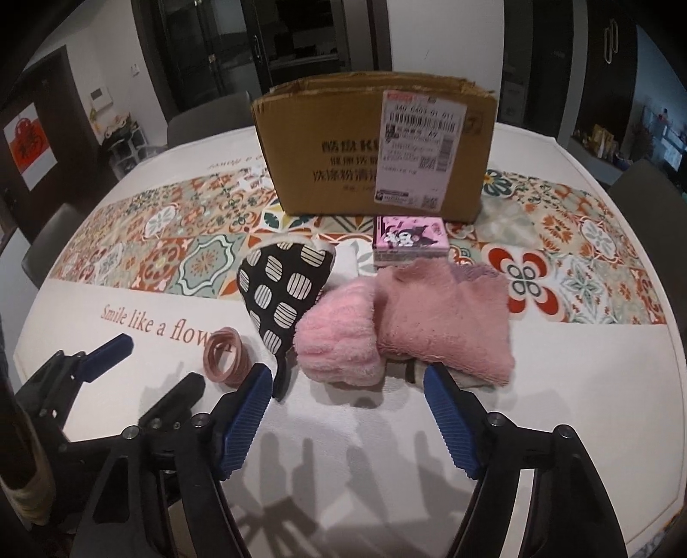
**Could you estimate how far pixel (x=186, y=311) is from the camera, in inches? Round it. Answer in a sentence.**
The distance from the camera to pixel (x=186, y=311) comes out to 10 in.

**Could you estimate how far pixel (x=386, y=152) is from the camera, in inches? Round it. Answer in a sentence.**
The distance from the camera to pixel (x=386, y=152) comes out to 9 in.

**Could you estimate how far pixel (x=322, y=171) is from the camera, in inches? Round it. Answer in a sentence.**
The distance from the camera to pixel (x=322, y=171) comes out to 10 in.

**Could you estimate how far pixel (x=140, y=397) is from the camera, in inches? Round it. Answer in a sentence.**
The distance from the camera to pixel (x=140, y=397) comes out to 8 in.

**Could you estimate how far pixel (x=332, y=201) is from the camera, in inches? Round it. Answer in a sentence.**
The distance from the camera to pixel (x=332, y=201) comes out to 11 in.

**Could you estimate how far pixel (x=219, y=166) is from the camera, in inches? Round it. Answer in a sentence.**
The distance from the camera to pixel (x=219, y=166) comes out to 18 in.

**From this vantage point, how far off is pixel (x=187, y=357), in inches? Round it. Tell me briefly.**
Looking through the camera, pixel (x=187, y=357) is about 8 in away.

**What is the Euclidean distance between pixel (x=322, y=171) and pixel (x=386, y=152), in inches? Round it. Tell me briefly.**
The distance of pixel (x=322, y=171) from pixel (x=386, y=152) is about 3 in.

